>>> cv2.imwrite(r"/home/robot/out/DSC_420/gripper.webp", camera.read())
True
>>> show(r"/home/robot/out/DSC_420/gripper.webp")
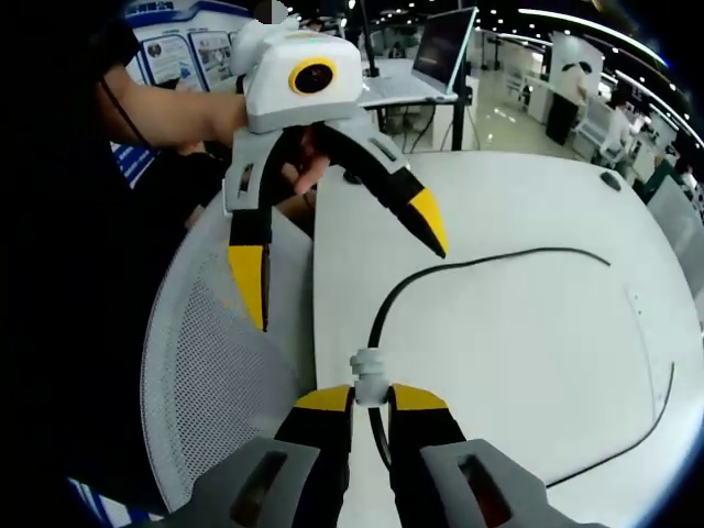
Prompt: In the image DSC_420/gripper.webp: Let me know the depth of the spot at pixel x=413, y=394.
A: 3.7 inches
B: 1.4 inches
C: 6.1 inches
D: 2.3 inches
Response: A: 3.7 inches

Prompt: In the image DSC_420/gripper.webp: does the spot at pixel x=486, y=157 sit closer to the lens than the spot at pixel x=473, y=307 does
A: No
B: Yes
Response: A: No

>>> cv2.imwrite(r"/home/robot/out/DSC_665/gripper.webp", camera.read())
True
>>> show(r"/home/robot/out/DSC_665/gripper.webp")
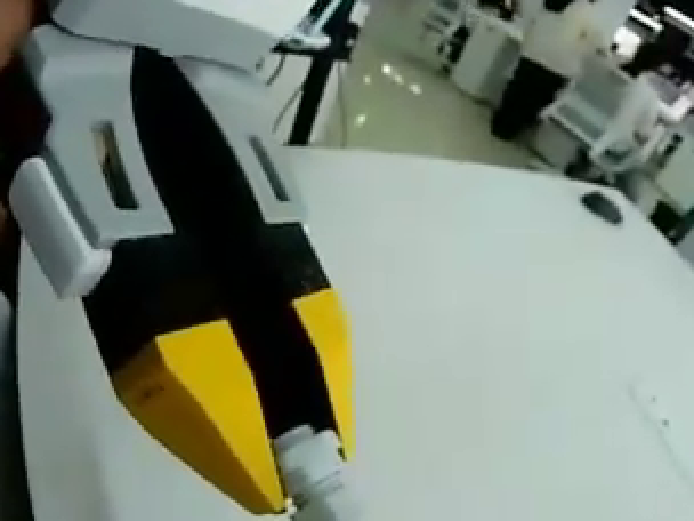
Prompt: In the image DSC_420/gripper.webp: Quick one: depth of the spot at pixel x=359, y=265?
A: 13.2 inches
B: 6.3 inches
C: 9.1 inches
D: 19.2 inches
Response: A: 13.2 inches

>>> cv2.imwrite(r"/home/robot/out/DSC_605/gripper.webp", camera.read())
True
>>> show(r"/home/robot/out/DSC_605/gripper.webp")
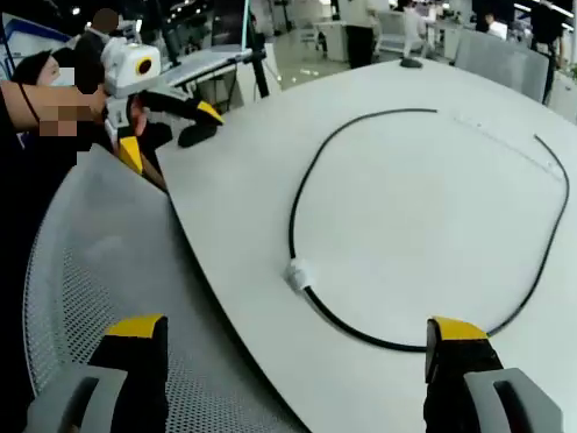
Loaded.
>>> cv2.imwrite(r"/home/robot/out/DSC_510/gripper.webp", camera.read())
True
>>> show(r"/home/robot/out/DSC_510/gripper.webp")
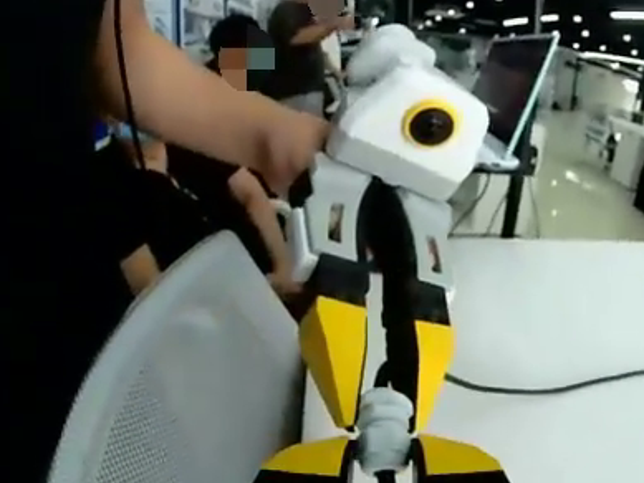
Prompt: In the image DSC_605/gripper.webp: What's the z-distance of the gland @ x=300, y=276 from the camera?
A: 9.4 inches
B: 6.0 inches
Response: A: 9.4 inches

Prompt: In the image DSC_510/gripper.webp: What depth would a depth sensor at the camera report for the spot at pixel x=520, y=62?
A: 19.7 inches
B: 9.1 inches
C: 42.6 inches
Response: A: 19.7 inches

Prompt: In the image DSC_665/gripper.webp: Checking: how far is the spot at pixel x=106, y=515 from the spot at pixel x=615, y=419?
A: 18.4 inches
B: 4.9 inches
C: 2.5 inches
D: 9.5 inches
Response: A: 18.4 inches

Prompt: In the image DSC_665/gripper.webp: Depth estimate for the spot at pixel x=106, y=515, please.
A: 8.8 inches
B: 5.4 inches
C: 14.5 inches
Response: A: 8.8 inches

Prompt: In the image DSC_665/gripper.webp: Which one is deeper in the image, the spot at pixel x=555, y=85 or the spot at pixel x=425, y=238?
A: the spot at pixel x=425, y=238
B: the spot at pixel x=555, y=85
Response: B: the spot at pixel x=555, y=85

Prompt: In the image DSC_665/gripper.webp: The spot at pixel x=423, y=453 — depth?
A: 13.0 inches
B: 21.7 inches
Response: A: 13.0 inches

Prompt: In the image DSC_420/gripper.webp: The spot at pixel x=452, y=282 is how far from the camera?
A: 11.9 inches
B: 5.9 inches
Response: A: 11.9 inches

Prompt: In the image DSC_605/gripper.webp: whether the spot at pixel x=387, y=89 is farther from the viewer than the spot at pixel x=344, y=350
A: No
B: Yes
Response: B: Yes

